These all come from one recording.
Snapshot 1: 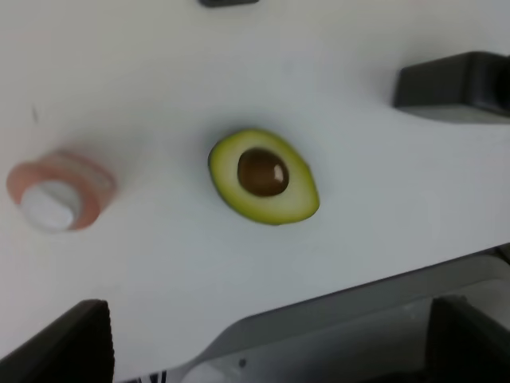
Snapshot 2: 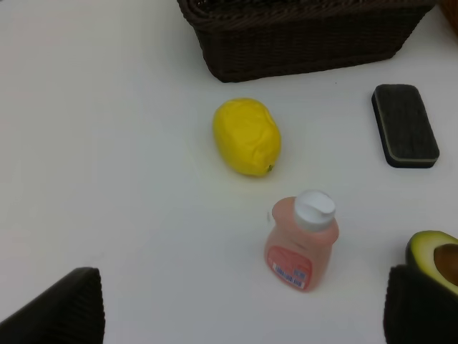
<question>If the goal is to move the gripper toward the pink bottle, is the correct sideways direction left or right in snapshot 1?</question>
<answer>Left.</answer>
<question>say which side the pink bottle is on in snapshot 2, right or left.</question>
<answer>Right.</answer>
